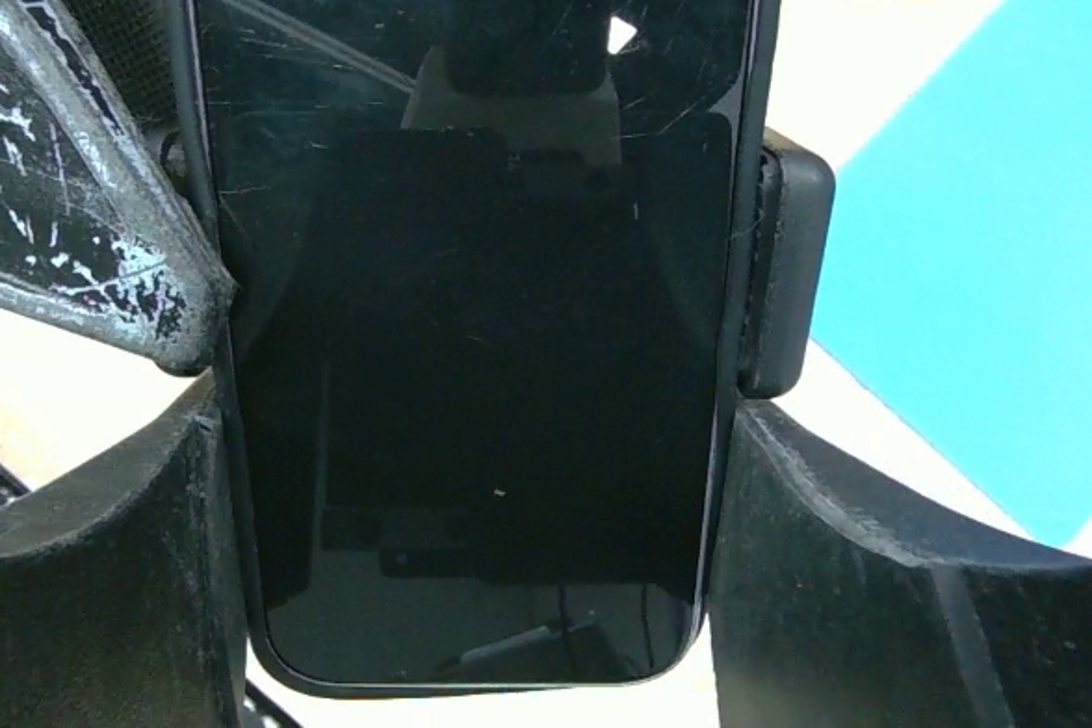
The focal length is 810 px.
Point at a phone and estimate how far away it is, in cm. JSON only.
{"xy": [485, 39], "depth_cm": 9.3}
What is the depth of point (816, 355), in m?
0.331
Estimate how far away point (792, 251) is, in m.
0.106
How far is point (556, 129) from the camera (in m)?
0.097
